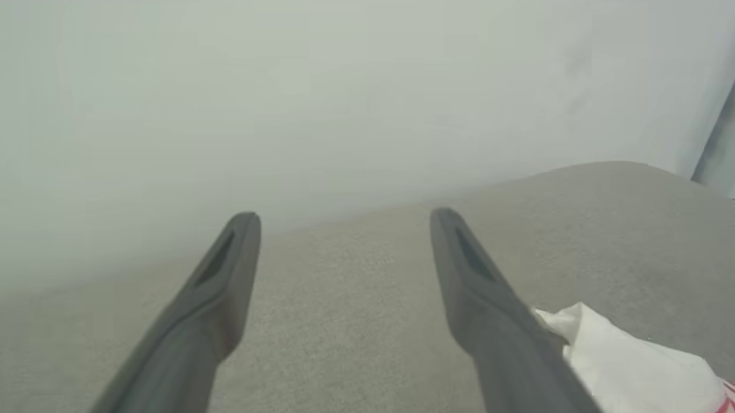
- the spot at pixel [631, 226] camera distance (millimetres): 454
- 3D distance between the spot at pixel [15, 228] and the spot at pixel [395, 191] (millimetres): 493
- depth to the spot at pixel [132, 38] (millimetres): 437
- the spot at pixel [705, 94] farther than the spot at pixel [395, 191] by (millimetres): 251
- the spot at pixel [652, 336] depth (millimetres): 317
